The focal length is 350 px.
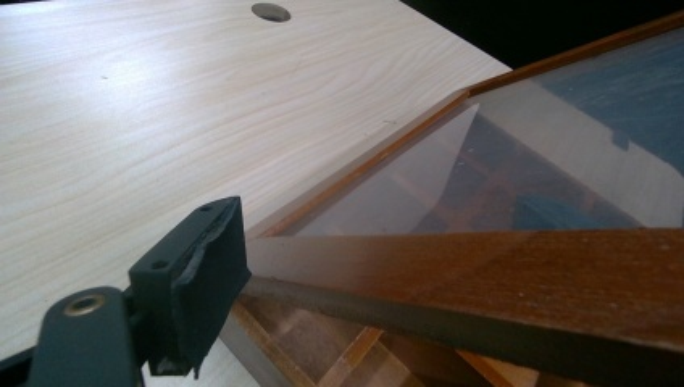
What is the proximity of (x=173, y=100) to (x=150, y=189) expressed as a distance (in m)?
0.097

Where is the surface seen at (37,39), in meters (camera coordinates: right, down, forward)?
(-0.260, -0.132, 0.298)

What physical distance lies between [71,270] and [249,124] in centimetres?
16.3

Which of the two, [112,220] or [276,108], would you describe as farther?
[276,108]

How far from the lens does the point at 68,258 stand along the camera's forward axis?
0.631ft

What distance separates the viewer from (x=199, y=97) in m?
0.304

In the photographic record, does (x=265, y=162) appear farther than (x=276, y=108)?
No

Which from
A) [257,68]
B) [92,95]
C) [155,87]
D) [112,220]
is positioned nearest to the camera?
[112,220]

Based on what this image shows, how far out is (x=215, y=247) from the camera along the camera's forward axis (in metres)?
0.077

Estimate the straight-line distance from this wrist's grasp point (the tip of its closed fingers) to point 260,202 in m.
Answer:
0.154

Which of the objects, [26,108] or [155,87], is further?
[155,87]

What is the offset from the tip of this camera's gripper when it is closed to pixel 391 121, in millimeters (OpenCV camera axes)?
(41, -79, 241)

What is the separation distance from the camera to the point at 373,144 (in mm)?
324

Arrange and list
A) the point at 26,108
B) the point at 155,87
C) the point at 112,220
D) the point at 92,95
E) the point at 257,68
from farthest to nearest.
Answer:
the point at 257,68 → the point at 155,87 → the point at 92,95 → the point at 26,108 → the point at 112,220

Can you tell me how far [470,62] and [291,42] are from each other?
26.1 centimetres

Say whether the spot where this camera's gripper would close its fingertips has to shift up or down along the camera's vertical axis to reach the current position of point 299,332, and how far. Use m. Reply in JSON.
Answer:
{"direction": "down", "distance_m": 0.072}

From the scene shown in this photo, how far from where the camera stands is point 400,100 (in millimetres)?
384

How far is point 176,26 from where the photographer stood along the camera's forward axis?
365mm

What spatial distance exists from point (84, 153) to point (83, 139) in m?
0.015

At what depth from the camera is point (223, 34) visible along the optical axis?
0.378 m

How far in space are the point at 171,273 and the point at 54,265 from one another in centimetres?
17.8

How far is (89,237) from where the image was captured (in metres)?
0.203

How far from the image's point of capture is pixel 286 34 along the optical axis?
1.348 ft

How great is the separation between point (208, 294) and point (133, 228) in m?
0.172

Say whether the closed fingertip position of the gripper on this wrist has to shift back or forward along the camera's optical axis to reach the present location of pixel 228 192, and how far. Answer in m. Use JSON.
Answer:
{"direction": "forward", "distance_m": 0.136}

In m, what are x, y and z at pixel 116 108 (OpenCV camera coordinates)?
(-0.175, -0.066, 0.271)

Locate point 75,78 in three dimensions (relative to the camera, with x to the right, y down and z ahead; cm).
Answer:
(-21.6, -9.3, 28.1)
